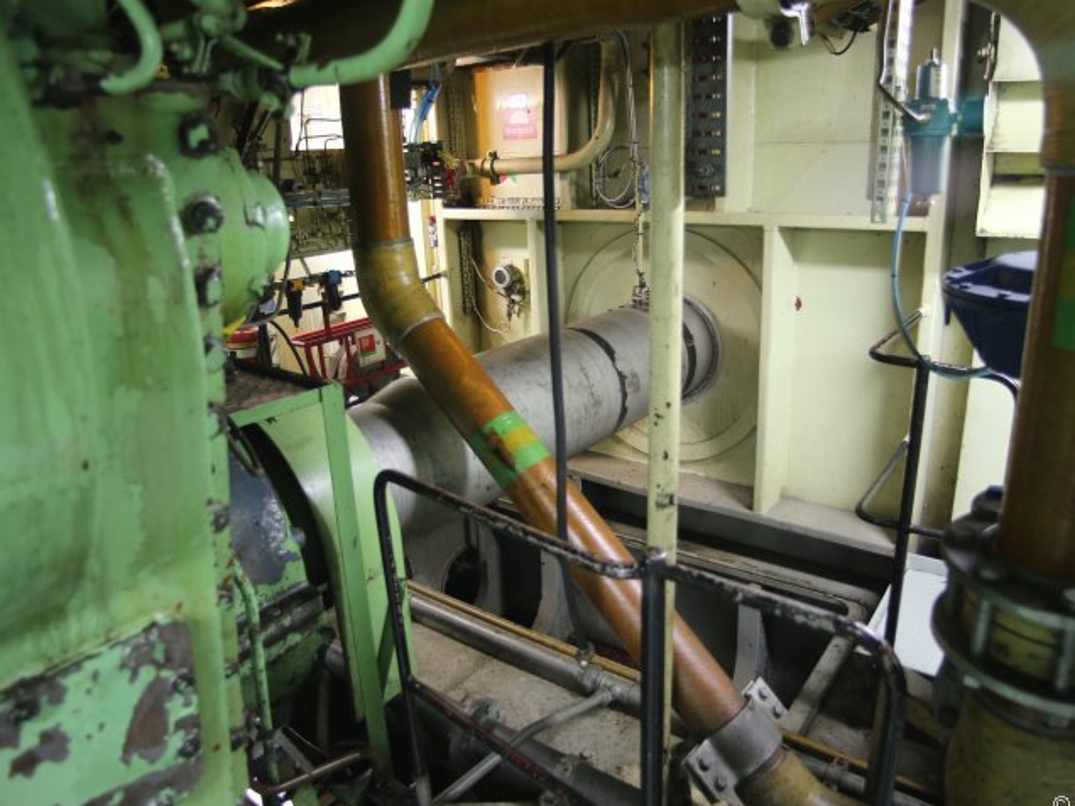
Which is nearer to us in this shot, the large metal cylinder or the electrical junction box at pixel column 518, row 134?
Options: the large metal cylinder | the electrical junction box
the large metal cylinder
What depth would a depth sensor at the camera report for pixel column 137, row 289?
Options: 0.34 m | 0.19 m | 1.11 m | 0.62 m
1.11 m
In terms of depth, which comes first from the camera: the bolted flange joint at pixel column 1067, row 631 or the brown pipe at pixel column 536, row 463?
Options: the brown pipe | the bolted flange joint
the bolted flange joint
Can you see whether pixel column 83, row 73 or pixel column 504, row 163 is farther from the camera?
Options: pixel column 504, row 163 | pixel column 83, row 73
pixel column 504, row 163
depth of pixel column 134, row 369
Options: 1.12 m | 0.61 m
1.12 m
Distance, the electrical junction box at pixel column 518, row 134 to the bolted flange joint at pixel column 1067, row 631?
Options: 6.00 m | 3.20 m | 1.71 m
3.20 m
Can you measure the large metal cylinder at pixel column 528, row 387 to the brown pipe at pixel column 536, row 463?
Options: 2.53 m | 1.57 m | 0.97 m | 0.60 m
0.60 m
